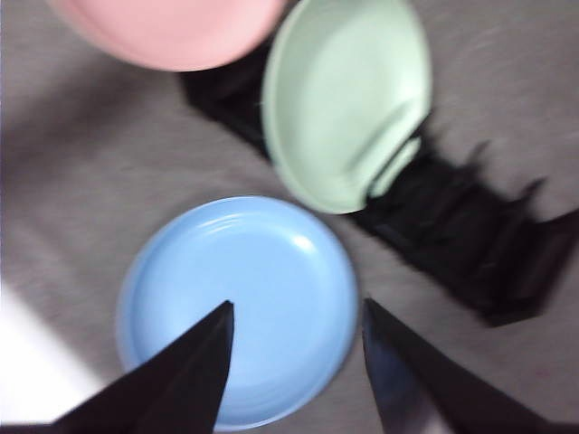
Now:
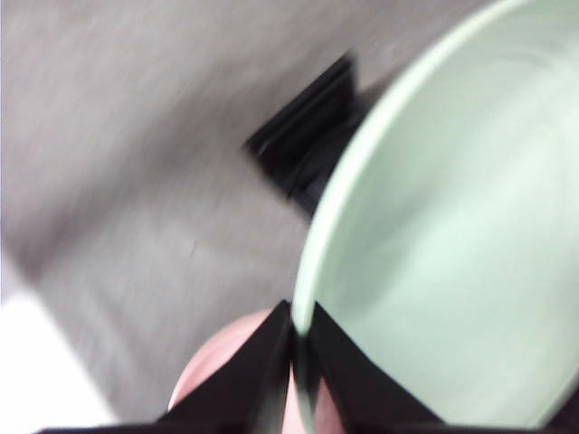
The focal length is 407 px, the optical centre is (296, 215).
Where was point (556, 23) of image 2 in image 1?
out of view
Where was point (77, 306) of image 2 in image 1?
[9, 234]
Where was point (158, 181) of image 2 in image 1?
[85, 119]
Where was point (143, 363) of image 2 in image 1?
[85, 273]
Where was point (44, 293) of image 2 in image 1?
out of view
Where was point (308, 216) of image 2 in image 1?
[230, 127]
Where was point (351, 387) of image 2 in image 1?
on the gripper
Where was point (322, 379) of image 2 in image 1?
on the gripper
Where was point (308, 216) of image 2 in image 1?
[229, 128]
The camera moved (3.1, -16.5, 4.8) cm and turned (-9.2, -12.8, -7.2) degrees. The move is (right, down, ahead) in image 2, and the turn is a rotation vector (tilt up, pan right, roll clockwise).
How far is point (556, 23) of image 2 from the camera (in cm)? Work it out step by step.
Match in image 1: out of view, so can't triangulate
Depth by eye ~ 13.8 cm
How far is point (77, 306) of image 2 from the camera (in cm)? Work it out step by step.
Match in image 1: (9, 234)
Lens distortion: small
Corrected for the turn = (9, 234) rotated by (9.2, 12.8, 7.2) degrees = (130, 143)
Disparity in y = 143 - 306 = -163 px
Pixels from centre = 143 - 215 = -72 px
Depth = (focal length * move down - pixels from centre * move ahead) / disparity = (407 * (-16.5) - (-72) * 4.8) / (-163) = (-6715.5 - (-345.6)) / (-163) = -6369.9 / (-163) = 39.1 cm
